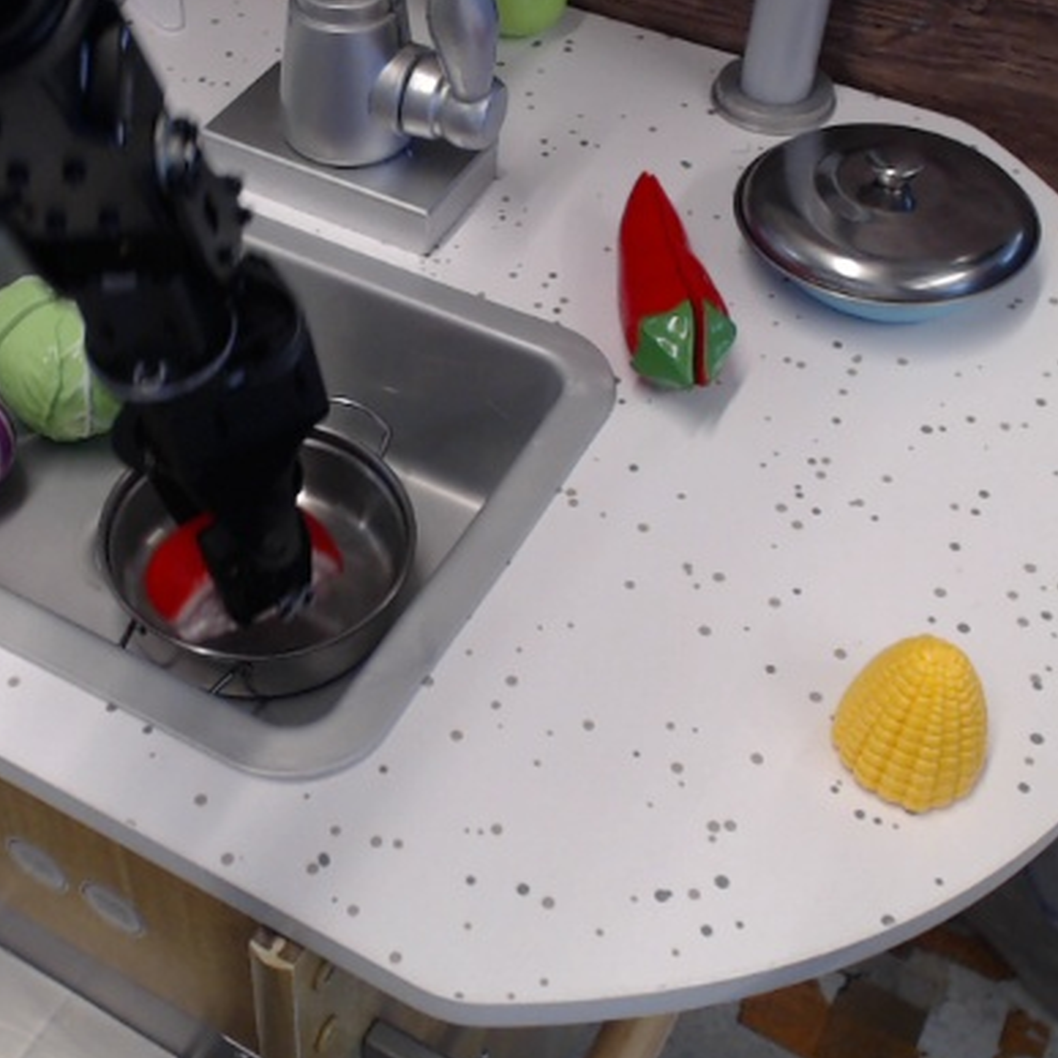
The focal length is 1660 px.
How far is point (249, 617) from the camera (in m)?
0.483
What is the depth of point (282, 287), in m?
0.429
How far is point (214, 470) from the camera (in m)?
0.451
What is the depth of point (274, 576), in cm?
44.2
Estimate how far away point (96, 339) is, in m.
0.410
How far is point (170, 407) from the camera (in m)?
0.425
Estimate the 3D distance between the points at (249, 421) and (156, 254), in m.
0.069
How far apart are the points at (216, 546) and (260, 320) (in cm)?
6.9
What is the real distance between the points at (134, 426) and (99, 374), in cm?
6.6
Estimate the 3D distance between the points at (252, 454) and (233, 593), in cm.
4.1
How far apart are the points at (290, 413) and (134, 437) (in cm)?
5.7
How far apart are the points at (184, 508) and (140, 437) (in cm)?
3.9
